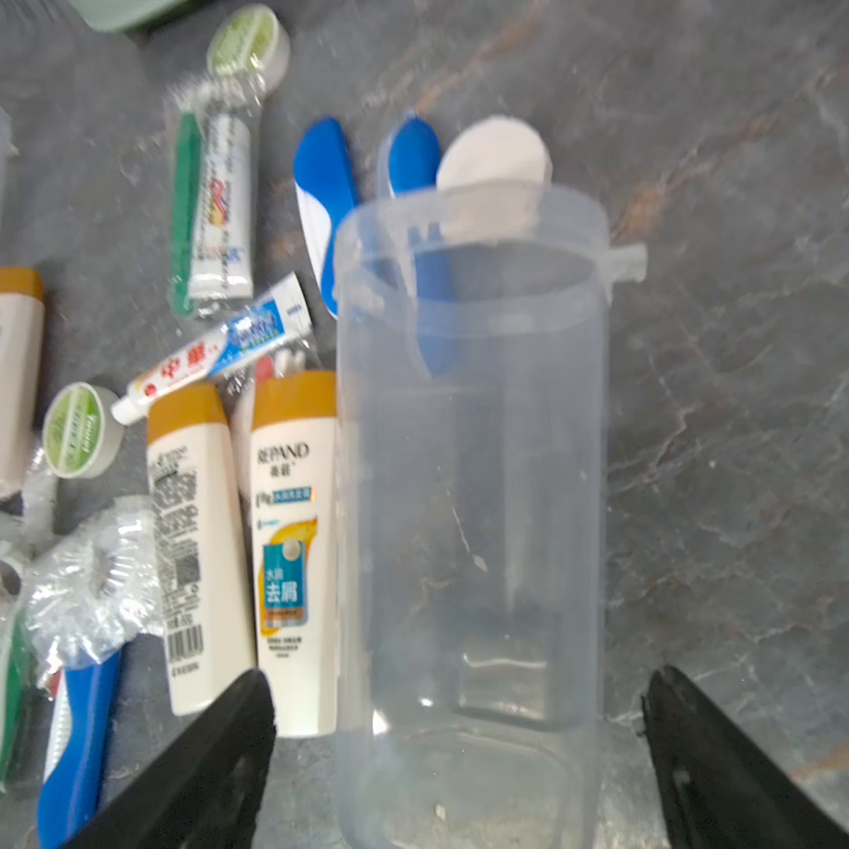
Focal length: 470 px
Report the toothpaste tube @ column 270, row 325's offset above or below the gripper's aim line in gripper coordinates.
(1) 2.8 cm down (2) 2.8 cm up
2
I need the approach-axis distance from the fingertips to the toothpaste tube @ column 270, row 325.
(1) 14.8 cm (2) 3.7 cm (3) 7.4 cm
1
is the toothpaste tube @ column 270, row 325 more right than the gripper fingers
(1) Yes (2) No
2
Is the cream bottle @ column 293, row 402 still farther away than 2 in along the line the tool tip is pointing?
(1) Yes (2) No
1
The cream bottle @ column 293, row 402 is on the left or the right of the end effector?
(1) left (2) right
1
